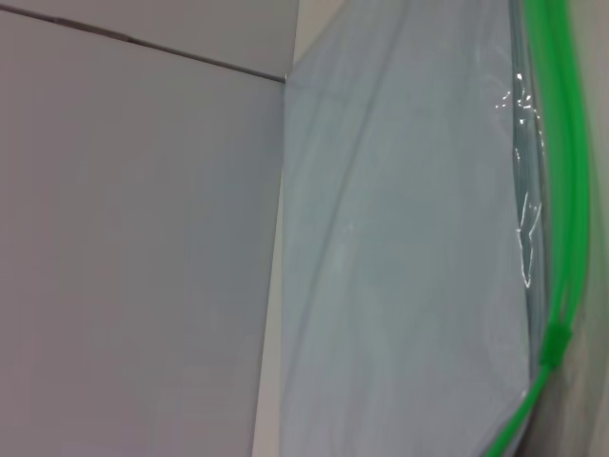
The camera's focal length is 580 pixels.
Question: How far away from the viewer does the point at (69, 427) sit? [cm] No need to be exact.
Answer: It's about 36 cm away.

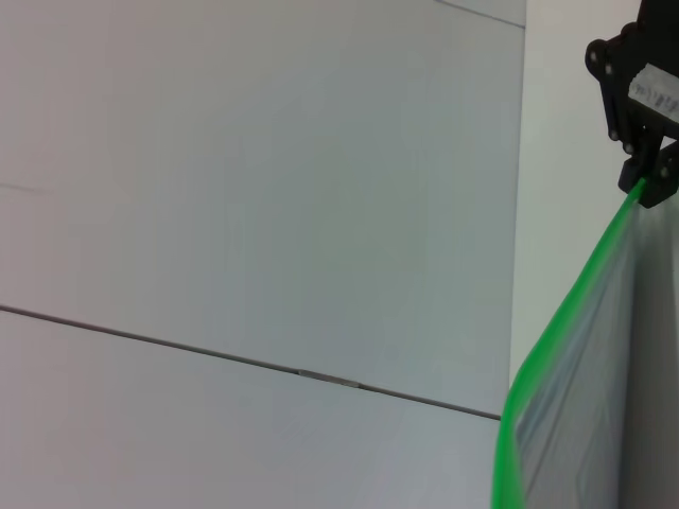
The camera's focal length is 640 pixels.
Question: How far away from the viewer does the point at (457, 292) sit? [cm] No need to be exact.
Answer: It's about 51 cm away.

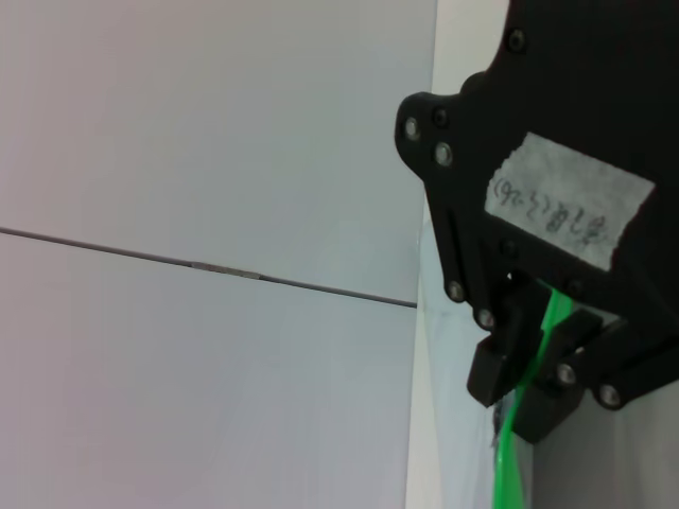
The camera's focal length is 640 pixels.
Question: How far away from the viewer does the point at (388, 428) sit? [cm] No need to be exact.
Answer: It's about 44 cm away.

